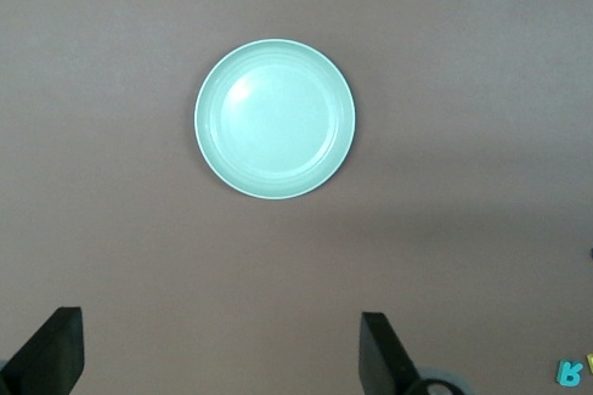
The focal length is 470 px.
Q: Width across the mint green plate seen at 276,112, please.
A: About 19.9 cm across.
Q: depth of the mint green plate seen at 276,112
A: The depth is 60.6 cm.
